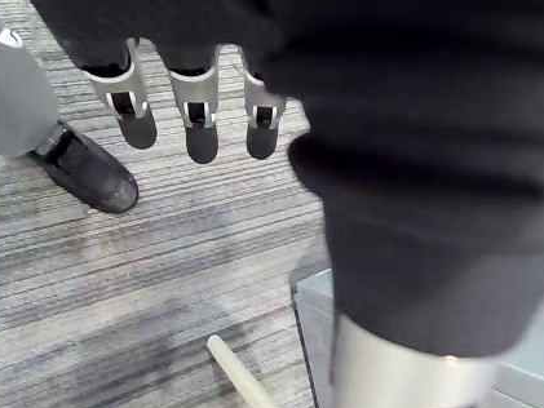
range to point (286, 298) ... 24.7 in
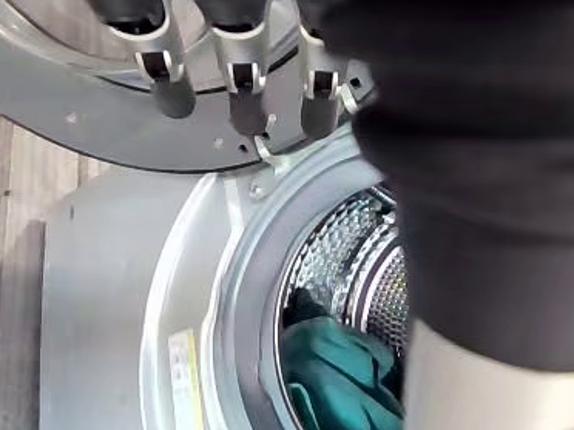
range to point (167, 332) ... 17.7 in
